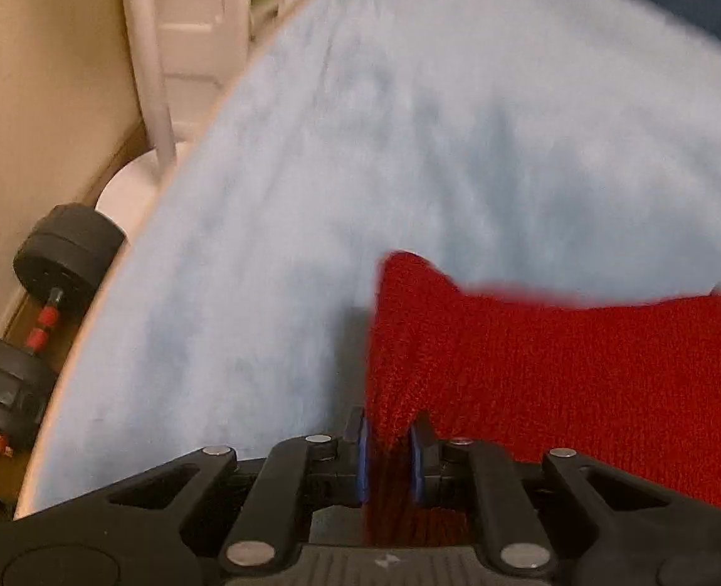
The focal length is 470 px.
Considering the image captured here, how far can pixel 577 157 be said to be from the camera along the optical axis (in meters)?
0.36

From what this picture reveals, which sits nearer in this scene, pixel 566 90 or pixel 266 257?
pixel 266 257

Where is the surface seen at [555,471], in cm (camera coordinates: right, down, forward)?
(4.0, 3.7, 8.6)

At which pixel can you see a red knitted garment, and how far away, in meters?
(656,388), 0.192 meters

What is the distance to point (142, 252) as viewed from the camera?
9.85 inches

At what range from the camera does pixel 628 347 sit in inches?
8.14

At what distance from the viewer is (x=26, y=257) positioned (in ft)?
1.78

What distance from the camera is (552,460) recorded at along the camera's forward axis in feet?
0.29

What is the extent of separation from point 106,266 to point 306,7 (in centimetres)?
42.3

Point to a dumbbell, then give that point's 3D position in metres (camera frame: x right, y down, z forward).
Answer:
(70, 251), at (-0.398, -0.058, 0.548)

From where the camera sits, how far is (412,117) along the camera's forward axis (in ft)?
1.12

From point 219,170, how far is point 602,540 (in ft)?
0.96

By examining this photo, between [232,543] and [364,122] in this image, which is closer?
[232,543]

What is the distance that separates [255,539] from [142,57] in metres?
0.70

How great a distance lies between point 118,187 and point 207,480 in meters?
0.88

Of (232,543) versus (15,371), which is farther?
(15,371)

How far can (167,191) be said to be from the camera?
28.0 centimetres

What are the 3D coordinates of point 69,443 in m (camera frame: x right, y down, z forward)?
(-0.140, 0.070, 0.182)

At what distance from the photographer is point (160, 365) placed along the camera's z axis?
0.693 feet
